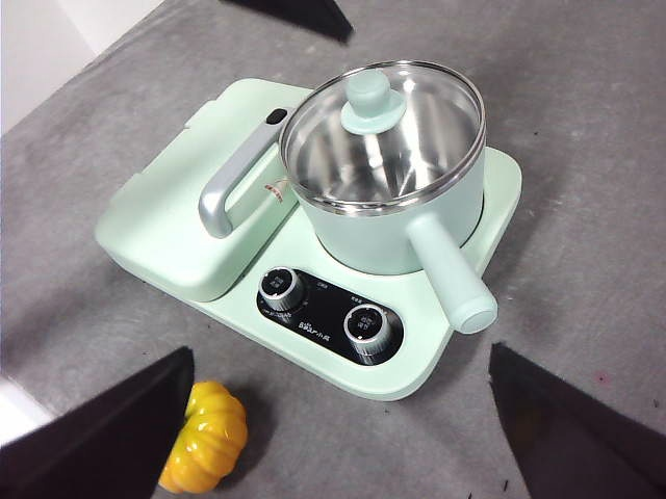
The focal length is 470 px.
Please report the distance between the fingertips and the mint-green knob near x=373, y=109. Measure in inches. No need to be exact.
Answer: 10
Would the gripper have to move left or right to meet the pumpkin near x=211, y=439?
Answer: left
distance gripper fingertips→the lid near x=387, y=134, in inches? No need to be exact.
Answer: 10
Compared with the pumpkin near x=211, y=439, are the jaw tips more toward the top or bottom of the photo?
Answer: top
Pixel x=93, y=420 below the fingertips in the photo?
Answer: yes
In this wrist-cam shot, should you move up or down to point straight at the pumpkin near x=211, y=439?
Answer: down
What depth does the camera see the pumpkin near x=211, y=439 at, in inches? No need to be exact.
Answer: 14
